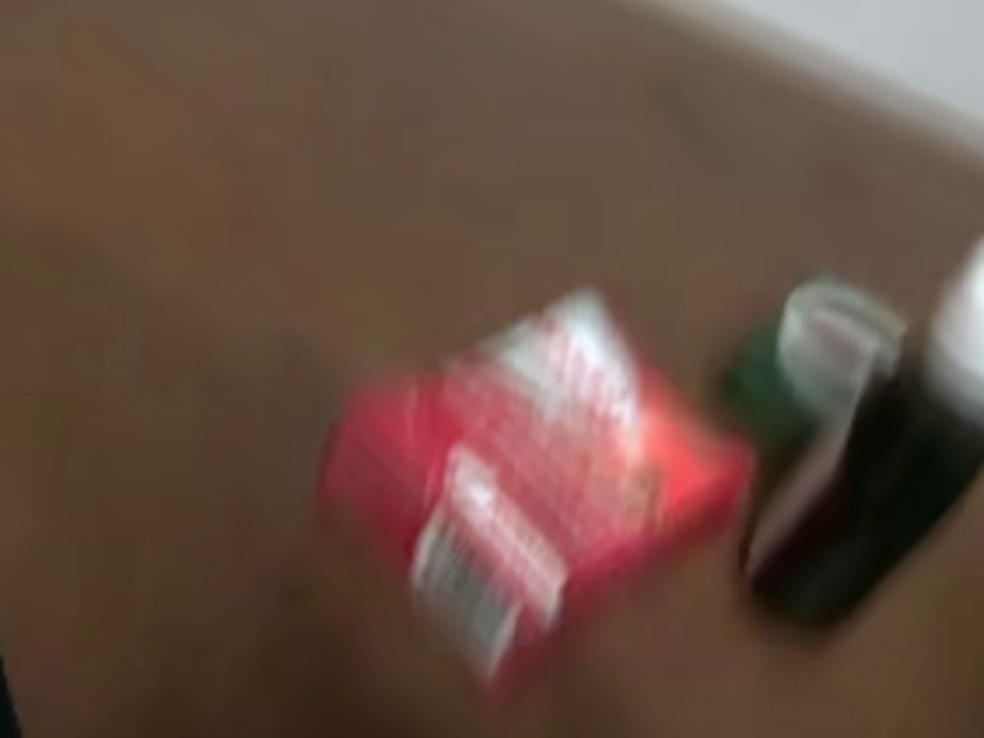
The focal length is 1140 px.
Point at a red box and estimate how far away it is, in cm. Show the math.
Position in the image: (527, 466)
Edge pixels: (456, 362), (610, 579)
Size in the image = √((610 - 456)² + (579 - 362)²) = 266 px
True size ≈ 6.6 cm
Distance from the camera = focal length × true size / size in the image = 1140 × 6.6 / 266 = 28.3 cm
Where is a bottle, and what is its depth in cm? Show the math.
Position in the image: (891, 466)
Edge pixels: (862, 394), (971, 482)
Size in the image = √((971 - 862)² + (482 - 394)²) = 140 px
True size ≈ 3.2 cm
Distance from the camera = focal length × true size / size in the image = 1140 × 3.2 / 140 = 26.1 cm
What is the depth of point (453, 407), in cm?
27.5
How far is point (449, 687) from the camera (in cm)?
25.9
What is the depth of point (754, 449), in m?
0.36
